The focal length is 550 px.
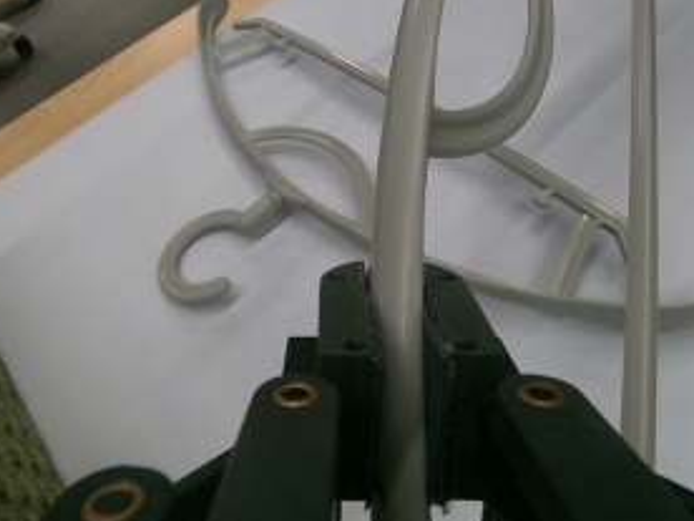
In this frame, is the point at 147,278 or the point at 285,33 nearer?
the point at 147,278

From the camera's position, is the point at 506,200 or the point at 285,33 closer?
the point at 506,200

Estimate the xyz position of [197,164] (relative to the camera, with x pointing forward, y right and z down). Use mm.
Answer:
(360, -99, -63)

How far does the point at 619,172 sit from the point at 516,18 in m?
0.16

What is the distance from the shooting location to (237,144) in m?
0.36

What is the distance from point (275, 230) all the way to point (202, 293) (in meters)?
0.06

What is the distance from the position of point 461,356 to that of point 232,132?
1.021 feet

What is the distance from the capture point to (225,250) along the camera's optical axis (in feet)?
1.03

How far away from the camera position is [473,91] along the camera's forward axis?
0.36 meters

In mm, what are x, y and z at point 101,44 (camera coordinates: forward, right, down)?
(1604, -726, -638)

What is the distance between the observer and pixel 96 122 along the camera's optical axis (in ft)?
1.33

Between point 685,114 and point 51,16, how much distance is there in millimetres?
1968

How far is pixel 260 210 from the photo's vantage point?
0.31 meters

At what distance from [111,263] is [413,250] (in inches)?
10.95

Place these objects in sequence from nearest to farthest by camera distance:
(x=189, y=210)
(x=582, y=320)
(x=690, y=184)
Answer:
(x=582, y=320)
(x=690, y=184)
(x=189, y=210)

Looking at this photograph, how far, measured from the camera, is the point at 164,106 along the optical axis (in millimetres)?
402

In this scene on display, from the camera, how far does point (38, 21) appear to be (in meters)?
1.74

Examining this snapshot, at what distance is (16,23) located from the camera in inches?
69.18

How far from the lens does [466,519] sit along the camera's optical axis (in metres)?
0.21

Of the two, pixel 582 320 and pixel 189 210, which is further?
pixel 189 210

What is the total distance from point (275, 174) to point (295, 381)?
26.5 cm

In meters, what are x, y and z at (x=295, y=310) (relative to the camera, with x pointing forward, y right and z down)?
(0.285, -0.027, 0.026)

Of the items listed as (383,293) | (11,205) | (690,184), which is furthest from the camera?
(11,205)
